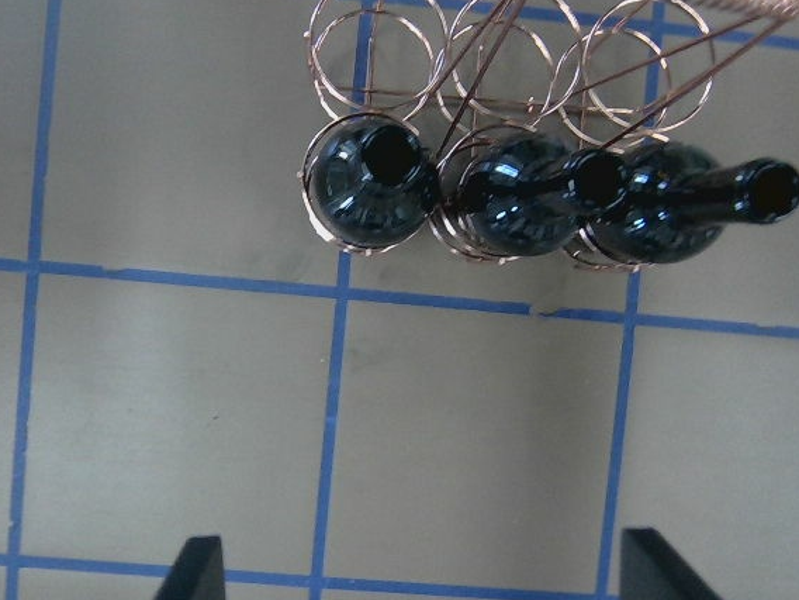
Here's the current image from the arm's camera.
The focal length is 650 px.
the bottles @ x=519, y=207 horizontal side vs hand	right
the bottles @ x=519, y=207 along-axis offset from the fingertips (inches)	7.4
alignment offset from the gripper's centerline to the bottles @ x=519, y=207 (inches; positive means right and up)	2.6, 3.7
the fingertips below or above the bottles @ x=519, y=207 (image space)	below
